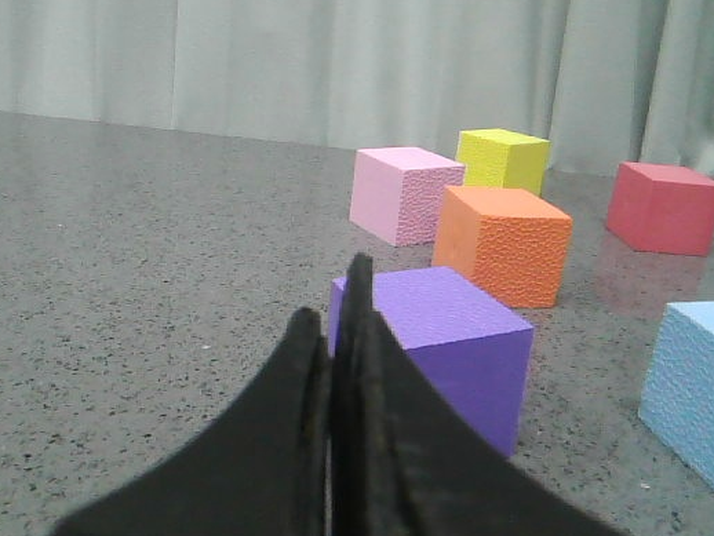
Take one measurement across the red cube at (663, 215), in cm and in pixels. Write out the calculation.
True span ~ 7.6 cm
Endpoints: (659, 251), (671, 165)
Span in pixels = sqrt((671 - 659)**2 + (251 - 165)**2) = 87 px
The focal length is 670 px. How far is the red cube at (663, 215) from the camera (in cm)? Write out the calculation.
Depth = focal length * true span / span in pixels = 670 * 7.6 / 87 = 58.5 cm
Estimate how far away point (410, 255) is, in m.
0.48
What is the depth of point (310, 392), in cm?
9.5
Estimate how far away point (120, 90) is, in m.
0.79
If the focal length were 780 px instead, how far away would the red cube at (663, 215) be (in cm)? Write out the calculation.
Depth = focal length * true span / span in pixels = 780 * 7.6 / 87 = 68.1 cm
